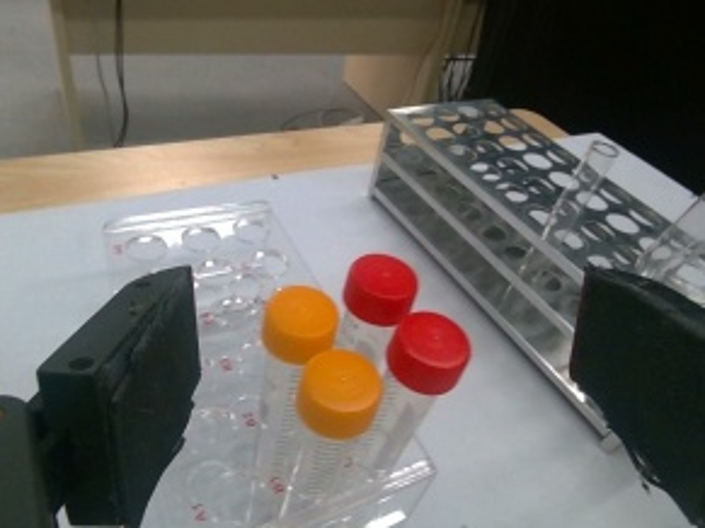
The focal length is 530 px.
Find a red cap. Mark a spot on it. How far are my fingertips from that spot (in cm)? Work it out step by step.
Where the fingertips would meet: pixel (379, 320), depth ~ 11.2 cm
Red cap: pixel (430, 345), depth ~ 13.4 cm
Forward = object depth - fingertip depth = 13.4 - 11.2 = 2.2 cm
Right of the fingertips ~ 1.5 cm
Down from the fingertips ~ 0.8 cm
Distance = sqrt(forward**2 + right**2 + down**2) = sqrt(2.2**2 + 1.5**2 + 0.8**2) = 2.8 cm
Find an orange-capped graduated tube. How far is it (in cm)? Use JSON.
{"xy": [301, 313], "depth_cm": 14.3}
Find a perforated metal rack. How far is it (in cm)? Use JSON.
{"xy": [473, 175], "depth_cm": 31.7}
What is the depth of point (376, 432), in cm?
15.9
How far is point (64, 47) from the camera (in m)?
1.335
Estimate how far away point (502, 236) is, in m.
0.312
